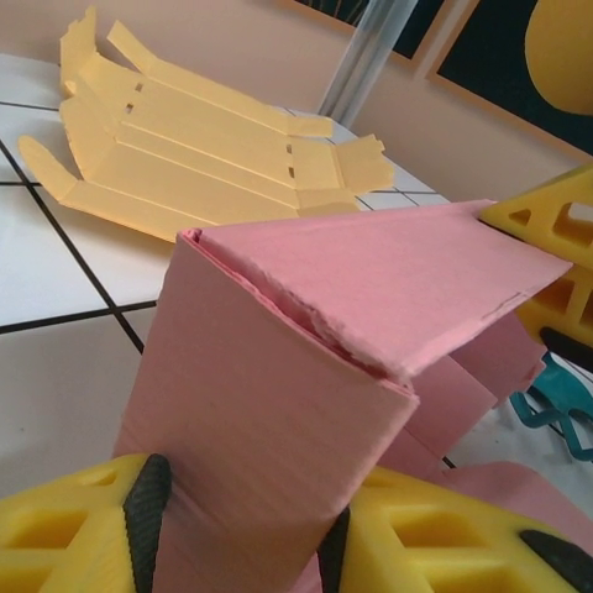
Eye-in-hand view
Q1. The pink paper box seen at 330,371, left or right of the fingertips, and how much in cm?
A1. right by 1.2 cm

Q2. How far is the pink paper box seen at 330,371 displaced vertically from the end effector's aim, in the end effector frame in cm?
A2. up by 3.6 cm

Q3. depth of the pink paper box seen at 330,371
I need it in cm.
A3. 6.3 cm

